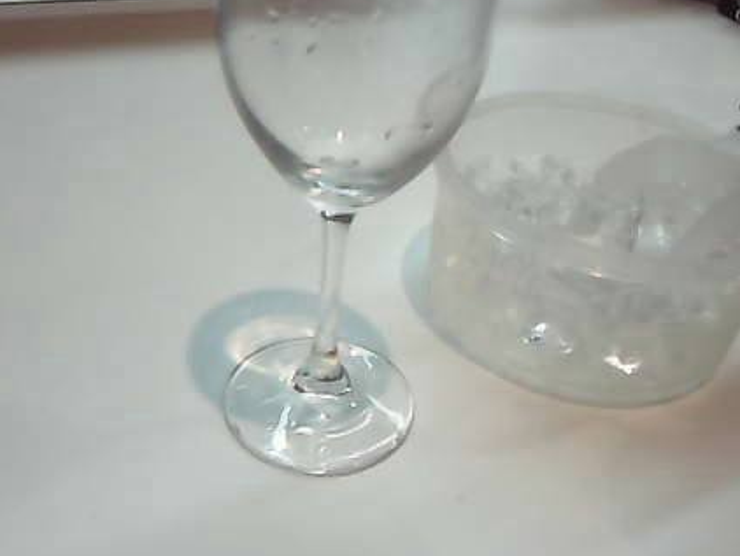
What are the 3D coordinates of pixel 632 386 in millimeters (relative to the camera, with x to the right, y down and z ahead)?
(105, 44, 315)

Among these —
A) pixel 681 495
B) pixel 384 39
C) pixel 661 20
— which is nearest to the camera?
pixel 384 39

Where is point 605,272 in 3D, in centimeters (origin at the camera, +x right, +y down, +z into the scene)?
(8.4, -0.2, 28.1)

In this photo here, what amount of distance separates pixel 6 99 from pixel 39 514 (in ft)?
1.017

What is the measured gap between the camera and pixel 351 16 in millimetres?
201

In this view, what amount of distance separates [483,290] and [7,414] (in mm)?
182

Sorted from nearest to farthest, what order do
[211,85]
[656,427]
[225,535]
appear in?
[225,535] → [656,427] → [211,85]

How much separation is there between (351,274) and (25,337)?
143 millimetres

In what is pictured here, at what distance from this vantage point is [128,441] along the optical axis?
0.282 m

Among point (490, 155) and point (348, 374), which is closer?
point (348, 374)

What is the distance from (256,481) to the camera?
27.3cm

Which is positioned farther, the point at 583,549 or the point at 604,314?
the point at 604,314

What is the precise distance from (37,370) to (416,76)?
18.9 centimetres

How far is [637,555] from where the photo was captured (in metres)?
0.265

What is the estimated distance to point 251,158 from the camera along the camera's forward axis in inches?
18.10

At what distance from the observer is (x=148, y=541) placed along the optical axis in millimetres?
250

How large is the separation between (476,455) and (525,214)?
4.58 inches

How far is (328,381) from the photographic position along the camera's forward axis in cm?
29.7

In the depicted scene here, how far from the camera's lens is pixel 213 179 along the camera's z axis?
1.431 feet

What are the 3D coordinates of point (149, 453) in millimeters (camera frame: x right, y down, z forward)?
(-77, 61, 278)

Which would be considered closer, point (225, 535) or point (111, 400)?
point (225, 535)

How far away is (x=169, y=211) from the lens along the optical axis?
0.405 meters

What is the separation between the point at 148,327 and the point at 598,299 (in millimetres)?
181
